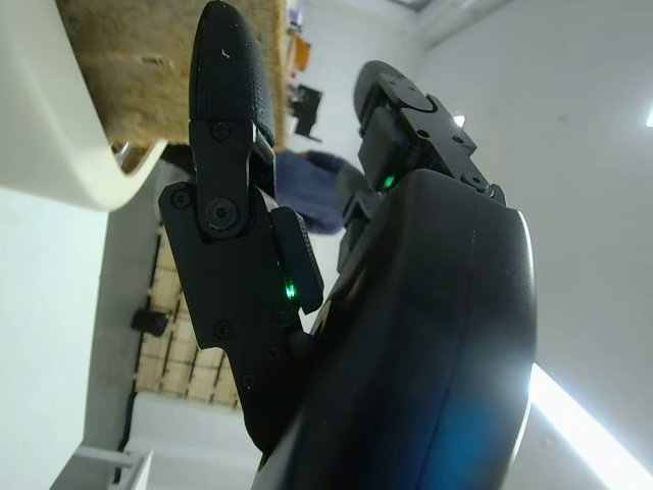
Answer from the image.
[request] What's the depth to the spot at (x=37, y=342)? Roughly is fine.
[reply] 15 inches
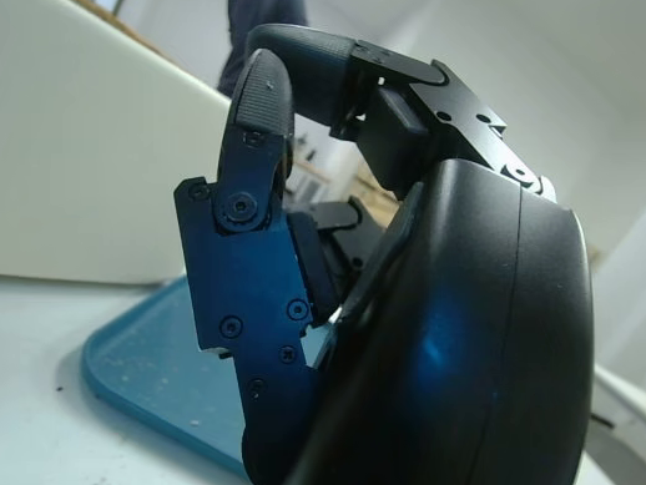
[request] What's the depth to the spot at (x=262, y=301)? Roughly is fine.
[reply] 3 inches
